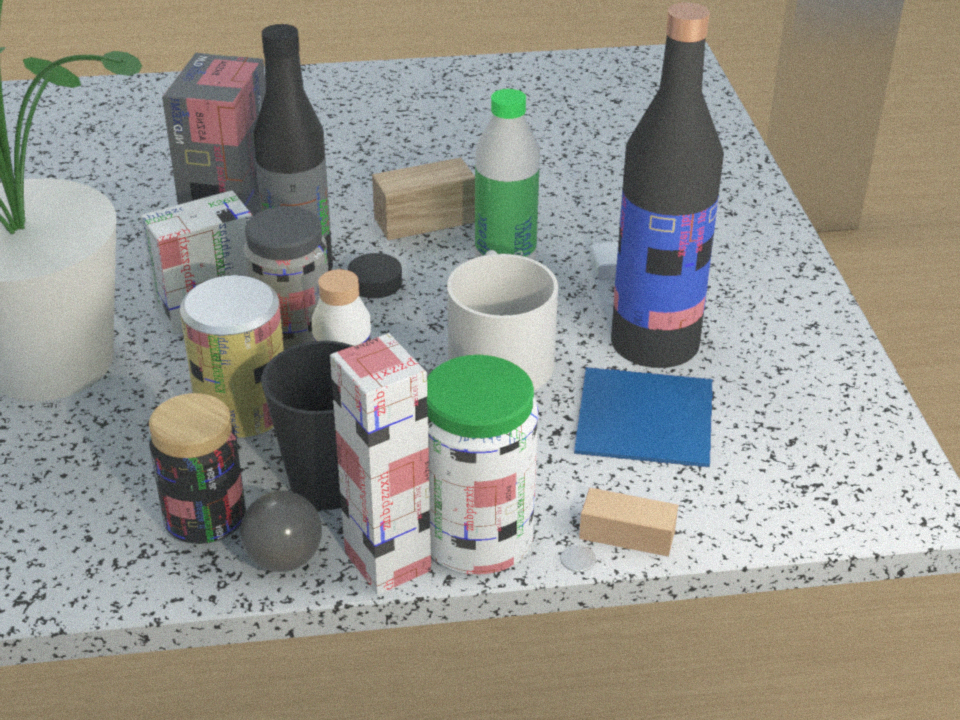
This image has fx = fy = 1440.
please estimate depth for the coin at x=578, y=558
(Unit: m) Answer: 1.03
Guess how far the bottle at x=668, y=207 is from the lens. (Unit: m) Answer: 1.10
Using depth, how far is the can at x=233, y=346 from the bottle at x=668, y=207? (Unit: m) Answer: 0.35
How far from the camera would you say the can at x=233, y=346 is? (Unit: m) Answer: 1.07
